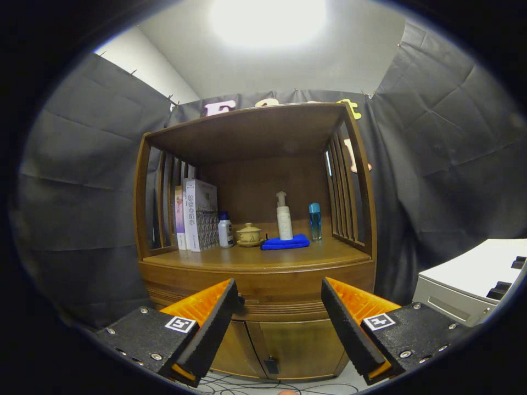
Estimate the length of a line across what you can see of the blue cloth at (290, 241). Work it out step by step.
Physical size ≈ 13.6 cm
Opposite edges: (260, 246), (308, 239)
Size in the image = √((308 − 260)² + (246 − 239)²) = 49 px
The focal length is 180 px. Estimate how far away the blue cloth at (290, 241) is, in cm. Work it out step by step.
Depth = focal length × physical size ÷ size in the image = 180 × 13.6 ÷ 49 = 50.0 cm
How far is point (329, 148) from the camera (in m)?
0.571
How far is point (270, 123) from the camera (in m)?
0.427
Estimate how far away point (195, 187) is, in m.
0.500
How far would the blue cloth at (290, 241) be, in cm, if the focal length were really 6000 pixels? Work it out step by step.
Depth = focal length × physical size ÷ size in the image = 6000 × 13.6 ÷ 49 = 1665.3 cm
